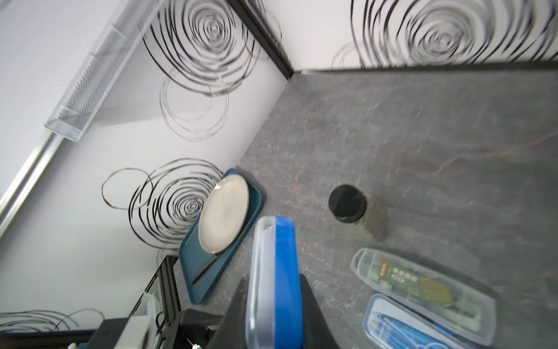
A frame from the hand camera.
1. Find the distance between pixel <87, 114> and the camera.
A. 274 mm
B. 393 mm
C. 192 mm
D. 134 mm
B
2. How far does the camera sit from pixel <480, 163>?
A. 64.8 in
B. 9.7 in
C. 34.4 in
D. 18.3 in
B
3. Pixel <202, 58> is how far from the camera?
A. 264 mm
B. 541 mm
B
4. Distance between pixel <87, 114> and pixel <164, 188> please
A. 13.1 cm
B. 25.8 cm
B
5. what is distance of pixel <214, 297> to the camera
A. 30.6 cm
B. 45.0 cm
B
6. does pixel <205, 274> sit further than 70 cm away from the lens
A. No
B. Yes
A
